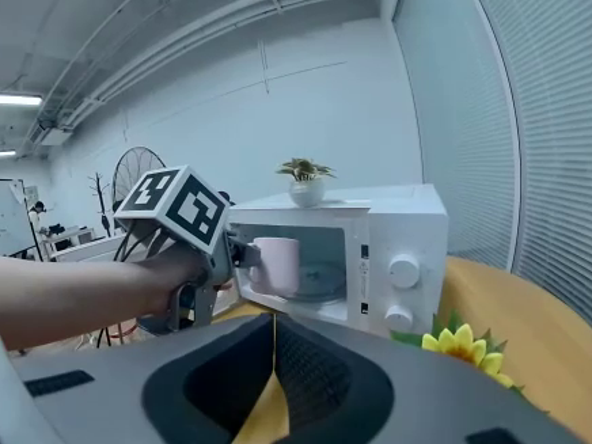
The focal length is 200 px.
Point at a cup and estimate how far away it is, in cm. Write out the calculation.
Position in the image: (277, 274)
Edge pixels: (274, 238), (274, 293)
Apparent size = 293 - 238 = 55 px
Physical size ~ 8.5 cm
Distance from the camera = focal length * physical size / apparent size = 200 * 8.5 / 55 = 30.9 cm
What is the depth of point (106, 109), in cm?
280.9
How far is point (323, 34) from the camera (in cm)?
178.7
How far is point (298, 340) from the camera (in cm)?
8.5
